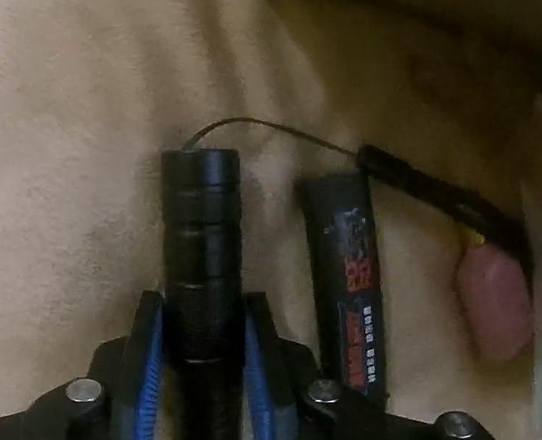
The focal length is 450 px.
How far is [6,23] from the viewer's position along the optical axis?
9.7 cm

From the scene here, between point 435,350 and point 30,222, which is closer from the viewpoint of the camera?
point 30,222

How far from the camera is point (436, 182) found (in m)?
0.126

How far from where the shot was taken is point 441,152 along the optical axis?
13.3cm

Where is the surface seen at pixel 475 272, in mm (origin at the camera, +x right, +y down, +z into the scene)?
(64, 17, 129)

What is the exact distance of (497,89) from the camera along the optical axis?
134 mm

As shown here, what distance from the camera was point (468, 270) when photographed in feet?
0.430

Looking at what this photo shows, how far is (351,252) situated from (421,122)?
48 mm

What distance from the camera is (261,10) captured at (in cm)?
11.4

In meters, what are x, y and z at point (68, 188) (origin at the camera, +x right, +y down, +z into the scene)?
(-0.052, -0.008, 0.107)

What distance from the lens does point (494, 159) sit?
13.7cm

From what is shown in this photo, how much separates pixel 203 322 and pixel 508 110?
0.120 m

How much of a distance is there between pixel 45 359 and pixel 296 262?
7.7 cm

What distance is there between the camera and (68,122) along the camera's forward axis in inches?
4.15

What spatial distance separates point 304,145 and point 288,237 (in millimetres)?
25

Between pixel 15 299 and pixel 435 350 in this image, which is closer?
pixel 15 299

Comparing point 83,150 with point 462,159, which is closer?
point 83,150

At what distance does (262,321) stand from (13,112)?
0.272 ft

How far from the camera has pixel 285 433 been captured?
71mm

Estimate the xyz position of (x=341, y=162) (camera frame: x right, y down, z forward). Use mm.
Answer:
(20, -16, 125)

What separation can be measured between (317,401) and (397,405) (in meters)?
0.080
